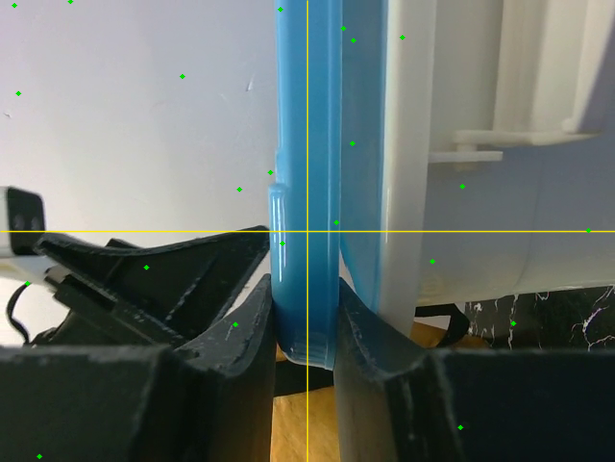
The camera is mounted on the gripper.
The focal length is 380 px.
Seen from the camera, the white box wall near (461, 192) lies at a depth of ten centimetres.
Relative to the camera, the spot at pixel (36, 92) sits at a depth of forty-five centimetres.
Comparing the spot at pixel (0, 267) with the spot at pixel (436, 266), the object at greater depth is the spot at pixel (0, 267).
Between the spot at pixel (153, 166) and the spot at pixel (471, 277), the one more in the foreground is the spot at pixel (471, 277).
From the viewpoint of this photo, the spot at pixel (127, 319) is twenty centimetres away.
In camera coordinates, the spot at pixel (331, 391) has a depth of thirty-five centimetres.
